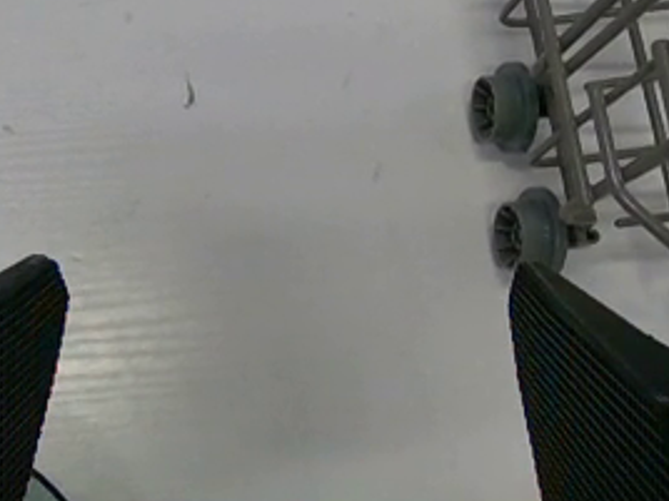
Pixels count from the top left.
> distance the surface at column 520, row 158 and the surface at column 66, row 457
a: 109 millimeters
b: 210 millimeters
b
> Would the surface at column 290, row 145 be more than 300 millimeters from the camera in this shot?
a: Yes
b: No
a
> What distance is the surface at column 66, row 457 from the camera at?
a: 338 millimeters
b: 916 millimeters
c: 1508 millimeters
d: 557 millimeters
a
> From the camera, how far is the surface at column 318, row 390?
a: 519 millimeters
b: 745 millimeters
c: 1068 millimeters
d: 362 millimeters
d
> Camera-to-surface at column 478, row 482 range?
a: 226 millimeters
b: 366 millimeters
c: 140 millimeters
b
> How far from the camera would you say the surface at column 300, row 150 is?
a: 675 millimeters
b: 124 millimeters
c: 218 millimeters
d: 383 millimeters
d
